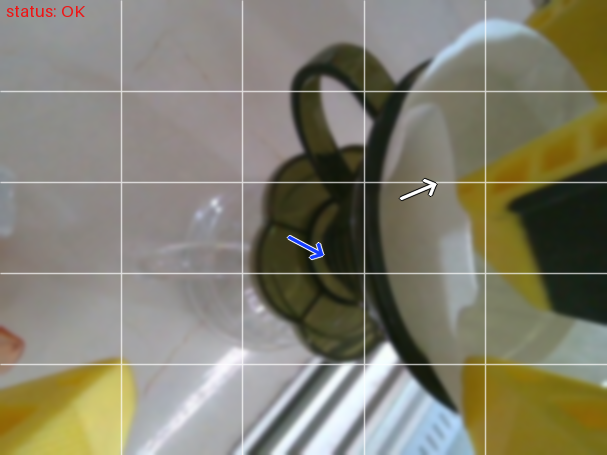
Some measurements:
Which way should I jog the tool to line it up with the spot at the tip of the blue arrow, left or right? Right, that's it.
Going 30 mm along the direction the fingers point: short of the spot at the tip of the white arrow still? Nope
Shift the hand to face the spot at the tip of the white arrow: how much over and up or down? Correction is 31 mm to the right and 44 mm up.
